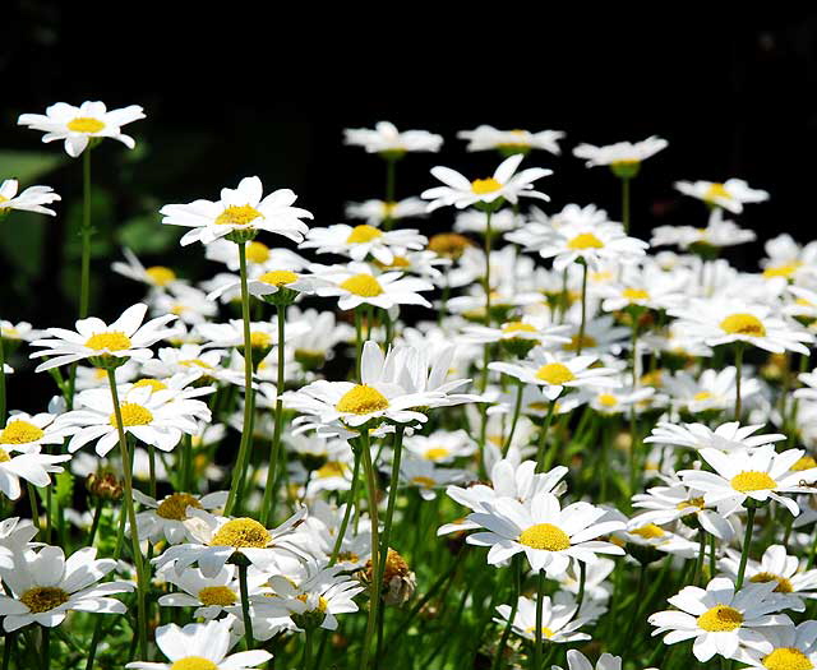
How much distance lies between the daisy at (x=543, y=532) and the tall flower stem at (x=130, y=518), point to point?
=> 4 inches.
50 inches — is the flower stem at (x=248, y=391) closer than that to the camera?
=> Yes.
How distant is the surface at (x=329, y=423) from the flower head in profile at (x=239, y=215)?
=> 3 inches.
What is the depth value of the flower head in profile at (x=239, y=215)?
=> 21 inches.
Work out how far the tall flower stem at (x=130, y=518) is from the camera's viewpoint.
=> 20 inches.
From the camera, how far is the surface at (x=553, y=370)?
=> 24 inches.
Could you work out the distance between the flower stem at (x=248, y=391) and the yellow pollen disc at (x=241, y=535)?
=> 2 inches.
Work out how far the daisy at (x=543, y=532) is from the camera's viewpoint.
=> 20 inches.
